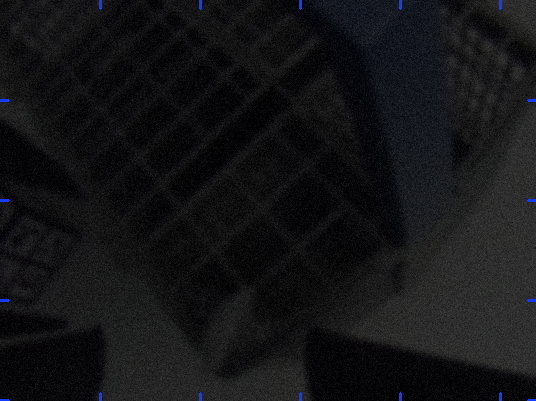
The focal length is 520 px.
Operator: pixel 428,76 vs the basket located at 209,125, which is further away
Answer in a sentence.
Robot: The basket located at 209,125 is farther.
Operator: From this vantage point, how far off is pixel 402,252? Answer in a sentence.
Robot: Pixel 402,252 sits about 14.4cm away.
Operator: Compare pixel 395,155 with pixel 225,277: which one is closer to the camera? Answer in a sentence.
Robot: It looks like pixel 395,155 is nearer.
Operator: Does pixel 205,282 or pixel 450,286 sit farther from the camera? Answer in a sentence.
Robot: That would be pixel 450,286.
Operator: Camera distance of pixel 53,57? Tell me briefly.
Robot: Depth: 20.5cm.
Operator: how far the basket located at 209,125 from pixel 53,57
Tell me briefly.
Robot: 8.7cm
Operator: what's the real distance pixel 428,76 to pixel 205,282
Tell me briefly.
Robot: 10.3cm or so.
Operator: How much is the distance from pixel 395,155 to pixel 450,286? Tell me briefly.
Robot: Close to 17.6cm.
